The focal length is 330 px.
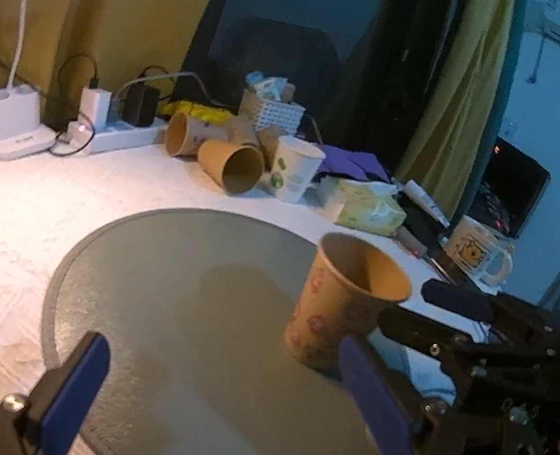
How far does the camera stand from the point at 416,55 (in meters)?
1.047

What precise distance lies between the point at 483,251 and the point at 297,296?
0.406 metres

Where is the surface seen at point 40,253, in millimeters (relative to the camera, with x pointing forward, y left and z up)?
(209, 192, -19)

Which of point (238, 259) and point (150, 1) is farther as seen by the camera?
point (150, 1)

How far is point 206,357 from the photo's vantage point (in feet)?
0.660

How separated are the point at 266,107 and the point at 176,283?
0.427m

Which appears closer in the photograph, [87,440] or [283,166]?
[87,440]

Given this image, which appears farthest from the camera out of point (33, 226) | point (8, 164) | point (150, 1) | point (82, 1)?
point (150, 1)

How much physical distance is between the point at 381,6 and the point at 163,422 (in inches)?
55.22

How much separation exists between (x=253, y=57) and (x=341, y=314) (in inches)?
26.79

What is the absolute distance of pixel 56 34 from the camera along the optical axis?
31.2 cm

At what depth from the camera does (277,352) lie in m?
0.230

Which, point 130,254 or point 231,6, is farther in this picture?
point 231,6

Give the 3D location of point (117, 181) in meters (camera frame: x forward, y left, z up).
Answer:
(0.357, 0.196, 0.059)

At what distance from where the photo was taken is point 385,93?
1.118 m

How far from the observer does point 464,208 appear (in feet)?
3.738

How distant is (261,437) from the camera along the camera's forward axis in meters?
0.165

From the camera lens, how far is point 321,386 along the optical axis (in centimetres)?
21.5

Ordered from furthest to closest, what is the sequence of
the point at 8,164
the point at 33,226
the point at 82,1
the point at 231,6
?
1. the point at 231,6
2. the point at 82,1
3. the point at 8,164
4. the point at 33,226

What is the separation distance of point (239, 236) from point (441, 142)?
106.1 centimetres

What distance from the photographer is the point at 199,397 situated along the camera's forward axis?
17.2 cm

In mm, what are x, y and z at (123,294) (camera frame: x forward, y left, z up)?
(216, 115, -49)

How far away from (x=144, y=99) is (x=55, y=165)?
0.186m
